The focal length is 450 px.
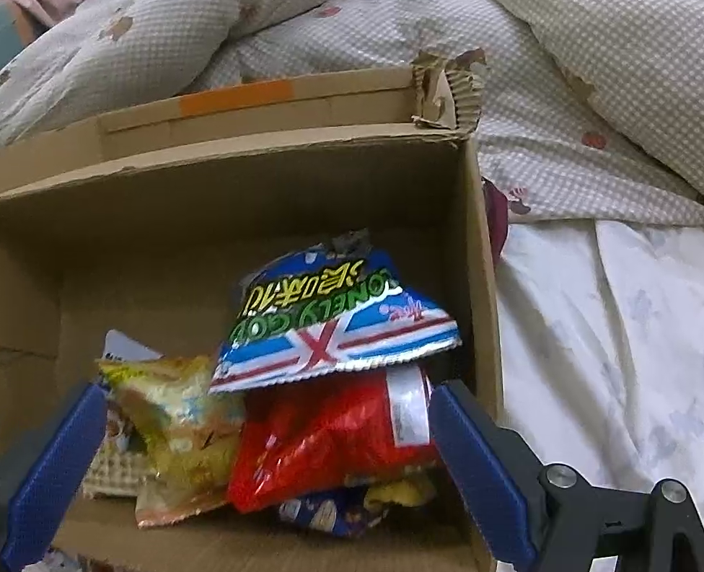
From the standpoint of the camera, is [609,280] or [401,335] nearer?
[401,335]

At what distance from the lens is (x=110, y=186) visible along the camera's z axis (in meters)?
0.194

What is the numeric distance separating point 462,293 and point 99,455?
23.2 cm

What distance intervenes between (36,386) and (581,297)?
1.236 feet

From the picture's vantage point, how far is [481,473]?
8.6 cm

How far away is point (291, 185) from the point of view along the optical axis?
0.213 m

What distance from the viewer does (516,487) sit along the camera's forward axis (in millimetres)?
75

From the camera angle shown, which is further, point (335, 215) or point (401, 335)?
point (335, 215)

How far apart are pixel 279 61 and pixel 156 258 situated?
0.846 feet

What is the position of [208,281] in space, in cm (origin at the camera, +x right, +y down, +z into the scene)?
(-9.2, -0.2, 27.7)

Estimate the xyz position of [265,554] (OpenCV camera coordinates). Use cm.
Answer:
(-3.4, 12.5, 17.7)

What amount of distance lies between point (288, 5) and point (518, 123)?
10.41 inches

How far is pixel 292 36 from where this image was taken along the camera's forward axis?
408 mm

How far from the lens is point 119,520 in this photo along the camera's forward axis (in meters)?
0.199

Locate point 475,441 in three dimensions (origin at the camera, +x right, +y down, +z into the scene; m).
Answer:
(0.028, 0.033, 0.090)

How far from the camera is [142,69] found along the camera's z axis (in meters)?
0.355

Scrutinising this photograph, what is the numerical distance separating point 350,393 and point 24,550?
0.456ft

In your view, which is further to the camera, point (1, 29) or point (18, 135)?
point (1, 29)

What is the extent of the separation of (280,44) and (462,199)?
0.324 metres

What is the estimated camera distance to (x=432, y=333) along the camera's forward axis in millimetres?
184

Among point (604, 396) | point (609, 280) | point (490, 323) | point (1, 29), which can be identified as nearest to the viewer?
point (490, 323)

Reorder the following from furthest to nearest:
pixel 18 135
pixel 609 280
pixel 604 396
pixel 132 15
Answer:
pixel 18 135 → pixel 132 15 → pixel 609 280 → pixel 604 396

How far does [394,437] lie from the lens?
170mm
